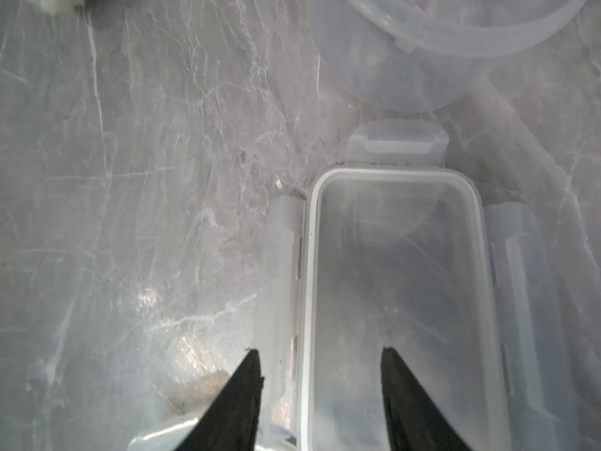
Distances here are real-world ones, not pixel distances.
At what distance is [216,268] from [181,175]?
6.2cm

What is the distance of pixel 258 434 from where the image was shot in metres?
0.16

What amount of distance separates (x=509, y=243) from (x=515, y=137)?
0.251 ft

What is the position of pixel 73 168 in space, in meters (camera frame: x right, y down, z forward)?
(-0.144, -0.034, 0.169)

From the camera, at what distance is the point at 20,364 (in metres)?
0.16

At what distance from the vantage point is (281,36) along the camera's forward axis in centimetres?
18.2

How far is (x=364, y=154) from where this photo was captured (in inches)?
6.97

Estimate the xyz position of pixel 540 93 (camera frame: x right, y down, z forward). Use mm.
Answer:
(191, -98, 188)

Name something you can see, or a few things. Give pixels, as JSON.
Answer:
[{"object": "clear rectangular lid", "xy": [392, 292]}]

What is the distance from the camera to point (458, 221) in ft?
0.58

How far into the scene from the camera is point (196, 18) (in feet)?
0.59

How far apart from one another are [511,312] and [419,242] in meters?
0.08

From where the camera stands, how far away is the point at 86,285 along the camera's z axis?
0.16 meters

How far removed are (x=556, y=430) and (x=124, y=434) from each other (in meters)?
0.28

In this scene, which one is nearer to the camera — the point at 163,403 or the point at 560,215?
the point at 163,403

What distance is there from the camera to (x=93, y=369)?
0.16 m
